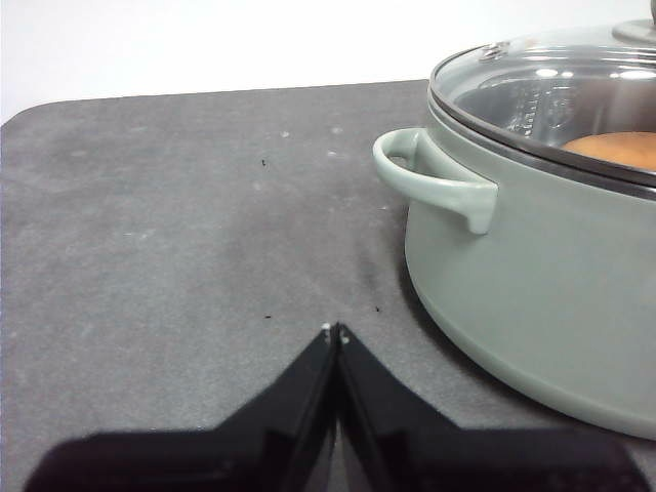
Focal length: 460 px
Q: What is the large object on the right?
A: A pale green pot with a glass lid
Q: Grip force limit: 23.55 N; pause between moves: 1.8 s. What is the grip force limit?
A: The grip force limit is 23.55 N.
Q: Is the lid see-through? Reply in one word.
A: Yes
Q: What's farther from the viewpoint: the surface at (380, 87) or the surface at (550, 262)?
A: the surface at (380, 87)
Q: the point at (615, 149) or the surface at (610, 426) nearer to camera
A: the surface at (610, 426)
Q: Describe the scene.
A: A pale green pot with a clear, dark-rimmed lid sits on a grey surface, and something orange-brown shows through the lid. Dark gripper fingers reach in from the bottom edge. The background behind the surface is plain white.
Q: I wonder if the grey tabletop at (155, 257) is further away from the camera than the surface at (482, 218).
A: yes
